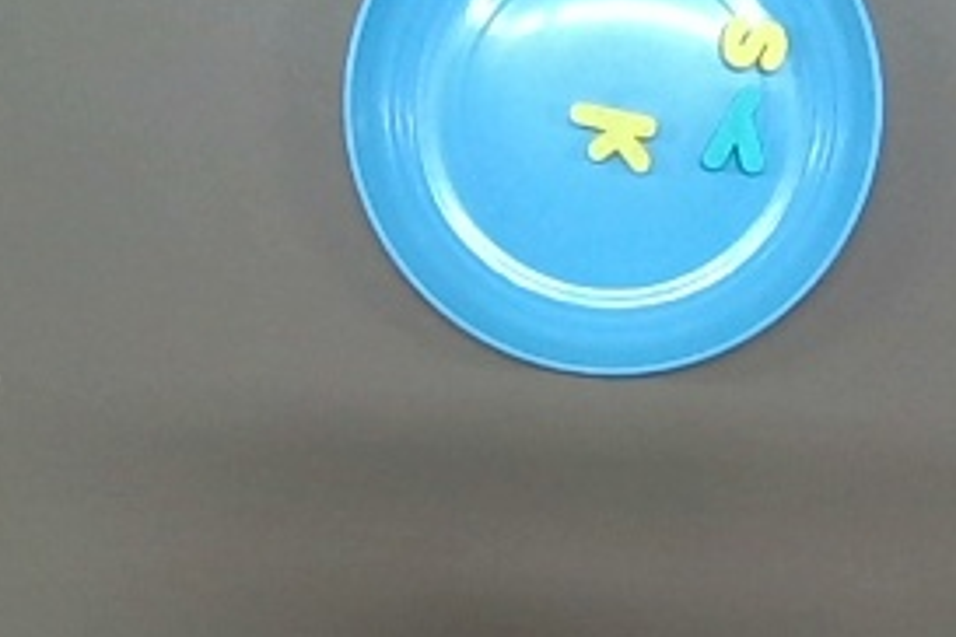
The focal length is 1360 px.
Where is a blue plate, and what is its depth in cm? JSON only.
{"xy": [506, 225], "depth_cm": 51.8}
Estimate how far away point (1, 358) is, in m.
0.530
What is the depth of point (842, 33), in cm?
49.8
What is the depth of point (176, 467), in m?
0.537
